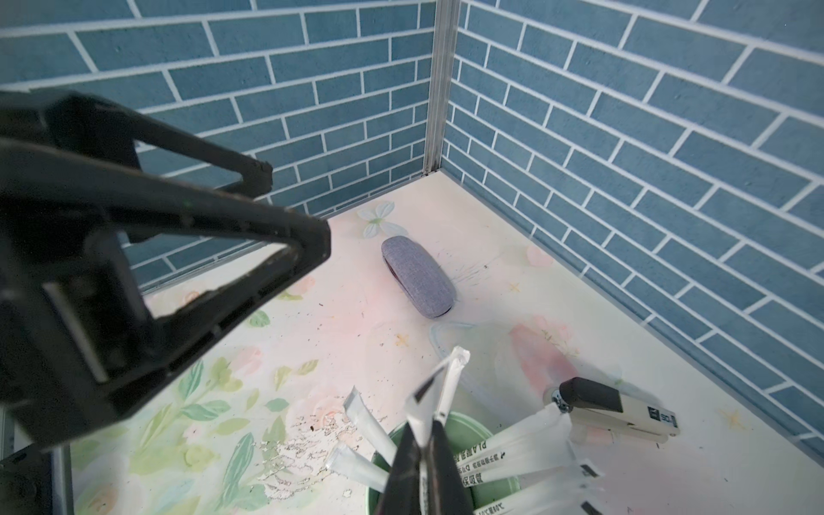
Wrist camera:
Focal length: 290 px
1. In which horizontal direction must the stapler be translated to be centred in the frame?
left
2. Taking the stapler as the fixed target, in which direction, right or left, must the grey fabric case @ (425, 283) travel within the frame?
right
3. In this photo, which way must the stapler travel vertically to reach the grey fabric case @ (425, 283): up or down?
up
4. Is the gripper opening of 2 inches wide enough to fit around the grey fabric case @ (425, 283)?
no
